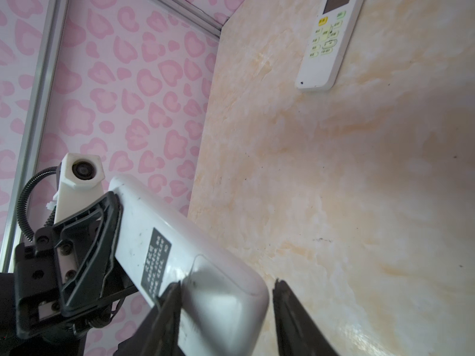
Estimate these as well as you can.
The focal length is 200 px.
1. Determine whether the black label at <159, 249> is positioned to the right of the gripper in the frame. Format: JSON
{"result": false}
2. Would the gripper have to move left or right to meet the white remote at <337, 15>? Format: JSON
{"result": "right"}
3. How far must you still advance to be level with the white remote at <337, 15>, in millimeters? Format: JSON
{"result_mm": 231}
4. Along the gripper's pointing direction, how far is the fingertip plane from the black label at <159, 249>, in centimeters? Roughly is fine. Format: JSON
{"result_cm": 2}
